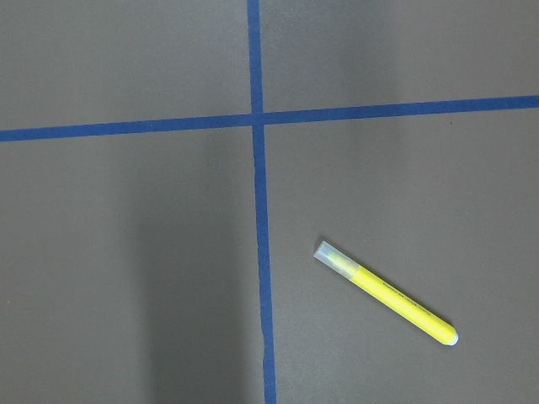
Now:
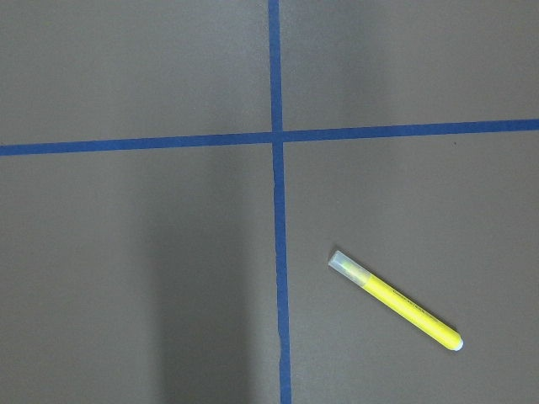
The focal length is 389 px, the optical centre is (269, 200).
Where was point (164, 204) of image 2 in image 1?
[138, 194]
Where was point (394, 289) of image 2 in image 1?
[385, 282]
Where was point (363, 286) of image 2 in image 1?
[351, 279]
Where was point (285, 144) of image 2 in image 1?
[266, 127]
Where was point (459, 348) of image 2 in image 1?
[454, 342]
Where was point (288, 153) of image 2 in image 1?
[269, 137]
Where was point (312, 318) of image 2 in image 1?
[297, 313]
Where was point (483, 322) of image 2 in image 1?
[480, 316]
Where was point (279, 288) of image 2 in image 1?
[261, 281]
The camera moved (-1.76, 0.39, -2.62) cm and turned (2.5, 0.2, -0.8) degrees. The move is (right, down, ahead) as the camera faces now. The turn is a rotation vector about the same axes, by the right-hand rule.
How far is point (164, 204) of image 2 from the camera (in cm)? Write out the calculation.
Match in image 1: (138, 194)
Lens distortion: small
Corrected for the turn = (138, 194) rotated by (-2.5, -0.2, 0.8) degrees = (136, 209)
Disparity in x = 136 - 164 = -28 px
Pixels from centre = 136 - 269 = -133 px
Depth = (focal length * move right - pixels from centre * move ahead) / disparity = (389 * (-1.76) - (-133) * (-2.62)) / (-28) = (-684.64 - 348.46) / (-28) = -1033.1 / (-28) = 36.9 cm
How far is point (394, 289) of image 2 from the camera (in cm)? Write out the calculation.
Match in image 1: (385, 282)
Lens distortion: small
Corrected for the turn = (385, 282) rotated by (-2.5, -0.2, 0.8) degrees = (383, 301)
Disparity in y = 301 - 289 = 12 px
Pixels from centre = 301 - 200 = 101 px
Depth = (focal length * move down - pixels from centre * move ahead) / disparity = (389 * 0.39 - 101 * (-2.62)) / 12 = (151.71 - (-264.62)) / 12 = 416.33 / 12 = 34.7 cm
